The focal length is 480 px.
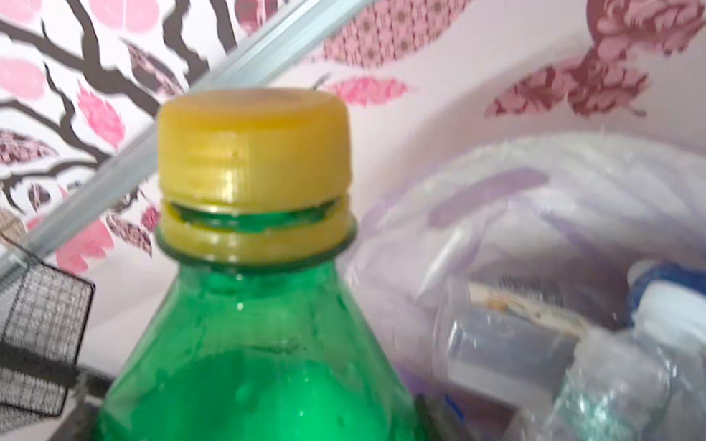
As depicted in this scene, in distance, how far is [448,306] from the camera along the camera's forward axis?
0.364 m

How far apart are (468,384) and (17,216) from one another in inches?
20.30

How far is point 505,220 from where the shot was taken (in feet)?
1.293

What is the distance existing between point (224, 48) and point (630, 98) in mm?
372

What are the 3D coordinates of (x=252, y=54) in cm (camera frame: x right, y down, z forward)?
(-7.8, -12.2, 35.6)

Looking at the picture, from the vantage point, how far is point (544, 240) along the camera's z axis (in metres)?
0.408

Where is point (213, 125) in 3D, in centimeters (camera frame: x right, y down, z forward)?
(-2.0, -1.3, 6.6)

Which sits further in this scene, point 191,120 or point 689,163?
point 689,163

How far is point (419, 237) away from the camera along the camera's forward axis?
38.7 cm

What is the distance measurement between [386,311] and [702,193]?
204 mm

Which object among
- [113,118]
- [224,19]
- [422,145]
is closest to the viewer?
[224,19]

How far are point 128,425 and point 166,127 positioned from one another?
0.043 meters

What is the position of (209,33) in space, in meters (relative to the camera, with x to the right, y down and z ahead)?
(-0.118, -0.144, 0.366)

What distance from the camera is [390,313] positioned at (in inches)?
15.76

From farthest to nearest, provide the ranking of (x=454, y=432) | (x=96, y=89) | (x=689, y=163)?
(x=96, y=89)
(x=689, y=163)
(x=454, y=432)

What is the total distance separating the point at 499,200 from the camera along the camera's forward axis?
1.245 feet

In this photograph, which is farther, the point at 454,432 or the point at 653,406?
the point at 653,406

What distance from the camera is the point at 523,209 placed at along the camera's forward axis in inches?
15.20

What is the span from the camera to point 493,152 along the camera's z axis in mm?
341

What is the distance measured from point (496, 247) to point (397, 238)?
0.084 metres

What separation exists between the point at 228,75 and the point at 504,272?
0.266m

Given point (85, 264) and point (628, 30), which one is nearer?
point (628, 30)

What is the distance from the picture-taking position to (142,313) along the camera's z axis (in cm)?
74.7
